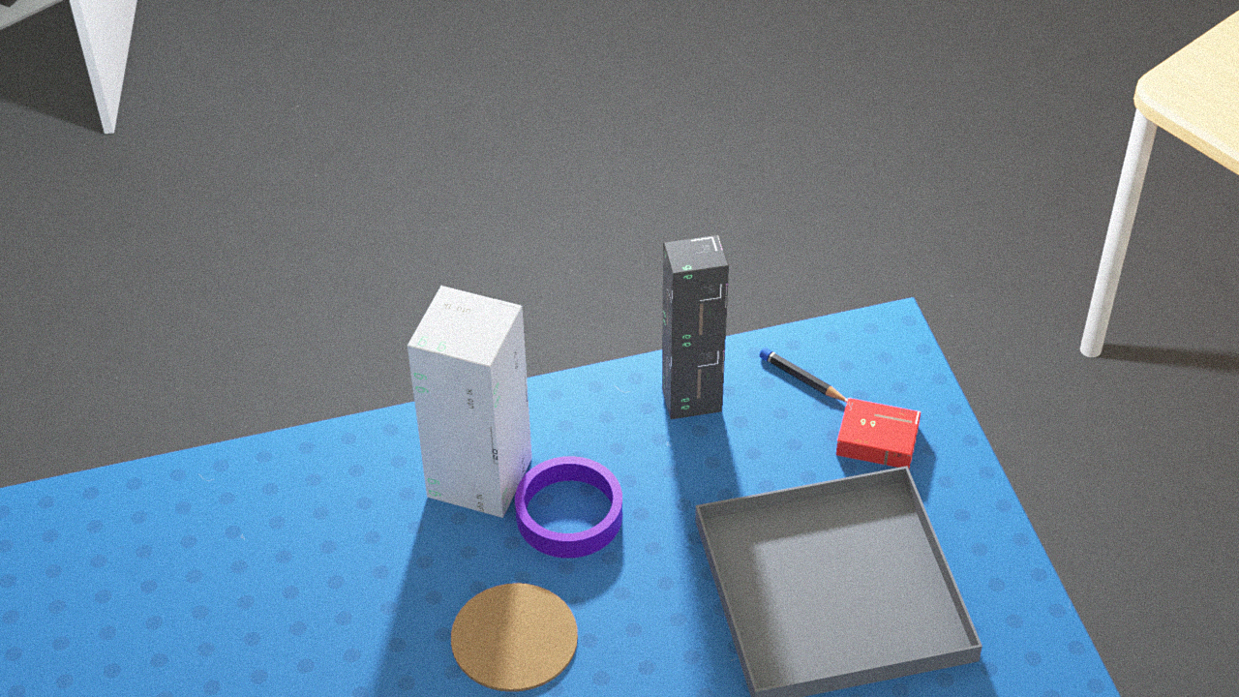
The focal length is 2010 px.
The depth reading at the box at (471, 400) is 1.62 m.
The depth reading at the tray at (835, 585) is 1.68 m.
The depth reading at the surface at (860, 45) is 3.19 m.
